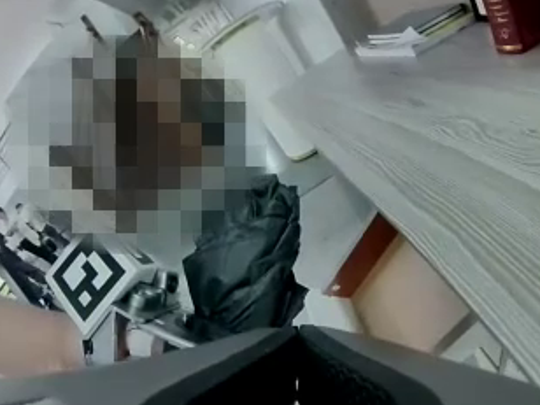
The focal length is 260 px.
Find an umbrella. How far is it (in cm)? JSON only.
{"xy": [244, 260], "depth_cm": 20.2}
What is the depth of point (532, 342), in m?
0.093
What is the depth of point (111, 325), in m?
0.152
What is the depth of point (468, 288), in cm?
13.2
